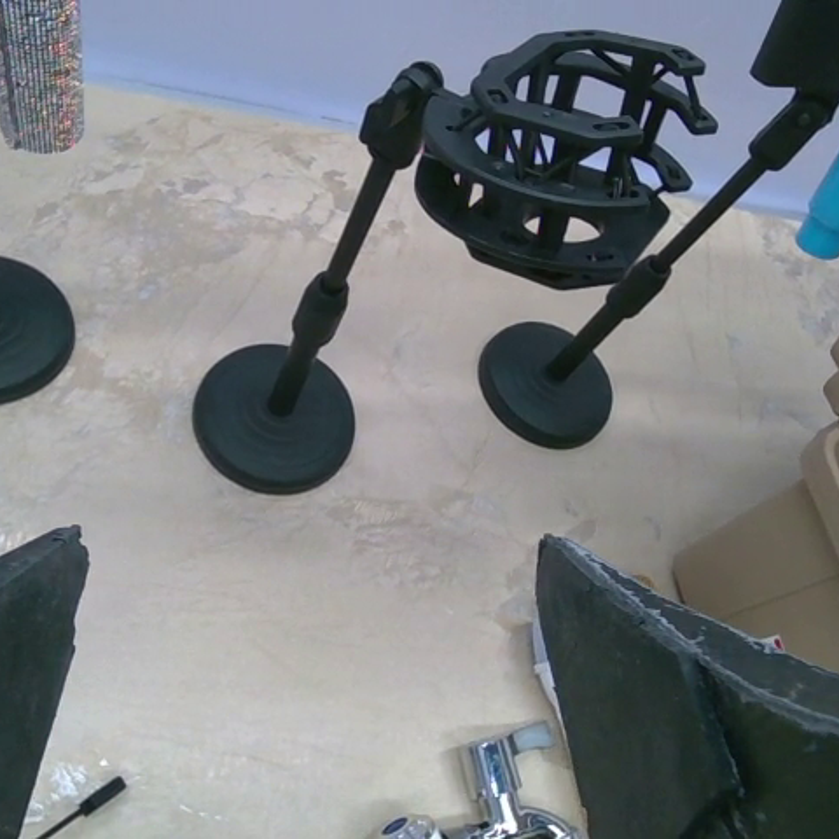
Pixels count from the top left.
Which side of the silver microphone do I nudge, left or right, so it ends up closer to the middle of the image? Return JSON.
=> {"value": "left"}
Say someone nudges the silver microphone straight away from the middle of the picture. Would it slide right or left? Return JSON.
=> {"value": "left"}
